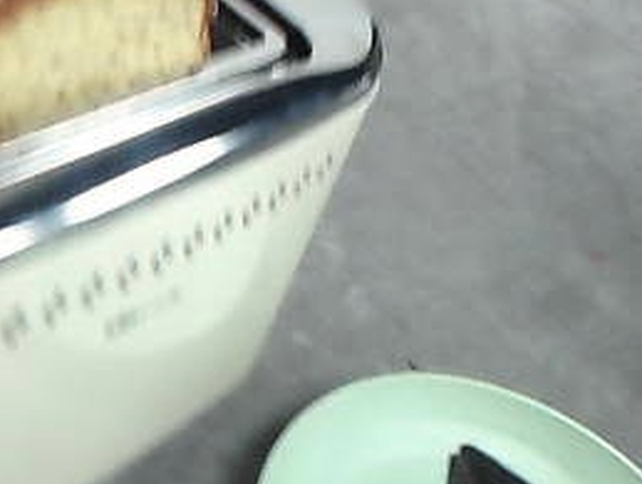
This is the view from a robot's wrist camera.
point column 591, row 11 distance from lens	883 mm.
estimated depth of point column 596, row 425	566 mm.
distance from camera to point column 601, row 33	860 mm.
point column 18, row 448 range from camera	348 mm.
point column 472, row 256 observed depth	627 mm.
spatial distance point column 596, row 425 to point column 591, row 11	418 mm.
point column 338, row 318 z-depth	559 mm.
3D dist point column 87, row 400 to point column 472, row 256	310 mm.
